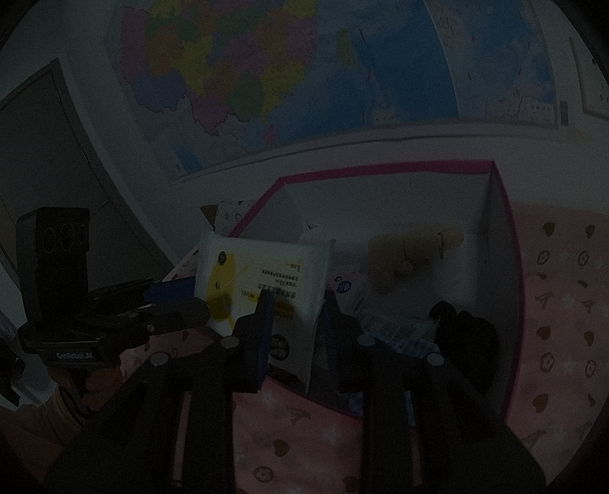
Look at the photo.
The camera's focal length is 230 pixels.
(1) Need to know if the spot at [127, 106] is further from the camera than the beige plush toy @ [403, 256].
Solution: yes
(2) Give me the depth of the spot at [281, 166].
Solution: roughly 38.5 cm
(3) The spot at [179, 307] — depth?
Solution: roughly 12.6 cm
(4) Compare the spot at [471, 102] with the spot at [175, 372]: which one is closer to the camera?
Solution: the spot at [175, 372]
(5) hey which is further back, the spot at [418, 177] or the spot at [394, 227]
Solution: the spot at [394, 227]
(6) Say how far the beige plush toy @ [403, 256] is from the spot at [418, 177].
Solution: roughly 9.0 cm
